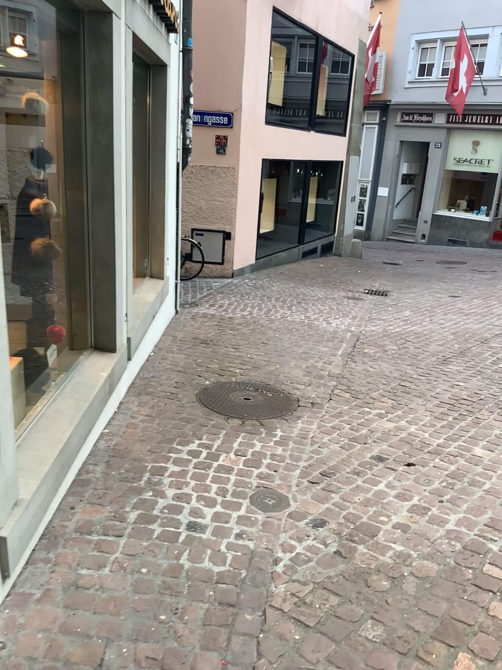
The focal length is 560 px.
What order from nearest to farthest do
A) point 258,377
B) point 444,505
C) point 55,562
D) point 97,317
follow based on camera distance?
point 55,562 → point 444,505 → point 97,317 → point 258,377

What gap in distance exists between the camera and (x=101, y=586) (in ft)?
6.63

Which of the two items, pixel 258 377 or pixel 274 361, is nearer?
pixel 258 377

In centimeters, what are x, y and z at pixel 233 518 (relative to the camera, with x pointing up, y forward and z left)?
(-86, 250, 8)

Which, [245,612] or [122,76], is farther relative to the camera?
[122,76]

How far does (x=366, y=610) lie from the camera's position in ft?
6.43

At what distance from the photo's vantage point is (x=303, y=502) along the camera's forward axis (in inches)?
105

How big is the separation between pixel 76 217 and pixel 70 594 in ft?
6.86

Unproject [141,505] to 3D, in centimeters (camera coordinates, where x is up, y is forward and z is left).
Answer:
(-81, 254, 50)

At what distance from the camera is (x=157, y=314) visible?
487 centimetres

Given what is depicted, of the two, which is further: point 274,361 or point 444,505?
point 274,361

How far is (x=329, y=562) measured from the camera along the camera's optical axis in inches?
87.4

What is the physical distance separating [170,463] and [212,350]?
2050 millimetres

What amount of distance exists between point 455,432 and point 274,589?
1821mm

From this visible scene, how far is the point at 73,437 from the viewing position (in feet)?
8.48

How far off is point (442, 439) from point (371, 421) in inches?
18.6

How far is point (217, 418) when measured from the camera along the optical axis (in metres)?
3.57

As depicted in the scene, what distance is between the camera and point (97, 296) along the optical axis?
11.2 ft

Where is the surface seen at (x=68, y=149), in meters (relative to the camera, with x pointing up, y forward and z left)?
(1.01, 3.16, 1.03)

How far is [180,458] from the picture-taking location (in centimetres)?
301

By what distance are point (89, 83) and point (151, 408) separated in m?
1.97

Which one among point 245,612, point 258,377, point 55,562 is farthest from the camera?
point 258,377

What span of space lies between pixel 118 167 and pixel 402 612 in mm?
2704
